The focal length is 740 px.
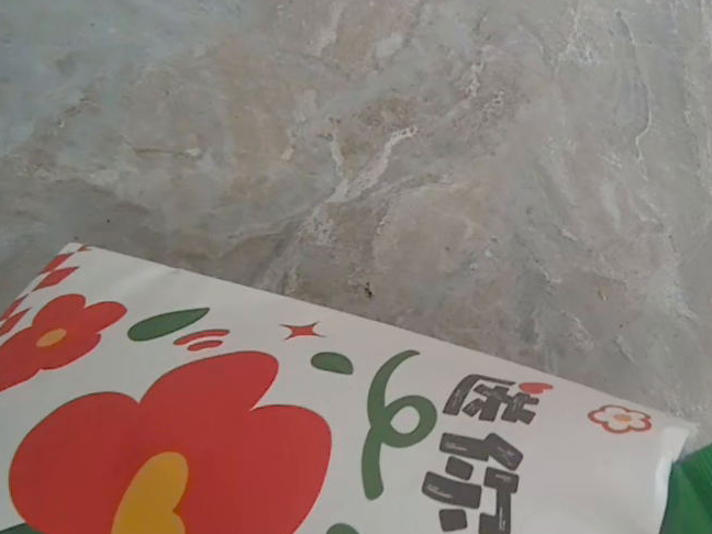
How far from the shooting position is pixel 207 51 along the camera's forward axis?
52.7 cm

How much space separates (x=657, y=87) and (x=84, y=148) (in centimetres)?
46.8

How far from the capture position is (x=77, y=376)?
0.268 m

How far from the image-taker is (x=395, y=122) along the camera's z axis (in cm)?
54.4

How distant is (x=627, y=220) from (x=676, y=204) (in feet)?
0.199

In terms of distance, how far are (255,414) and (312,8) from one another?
39.2 cm

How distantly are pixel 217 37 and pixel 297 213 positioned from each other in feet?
0.419

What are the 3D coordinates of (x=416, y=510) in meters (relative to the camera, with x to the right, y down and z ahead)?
(0.018, 0.061, 0.203)

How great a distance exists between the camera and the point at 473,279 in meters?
0.505

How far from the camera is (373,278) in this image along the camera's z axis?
19.20 inches

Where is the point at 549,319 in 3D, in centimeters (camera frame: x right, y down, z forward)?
(13.8, 3.6, 50.8)

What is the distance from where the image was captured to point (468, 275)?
0.507 metres

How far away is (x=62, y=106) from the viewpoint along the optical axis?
0.486 m

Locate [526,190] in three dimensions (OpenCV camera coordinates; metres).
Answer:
(0.131, -0.054, 0.551)

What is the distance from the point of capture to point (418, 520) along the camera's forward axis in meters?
0.201

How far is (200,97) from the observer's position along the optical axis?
1.676 feet
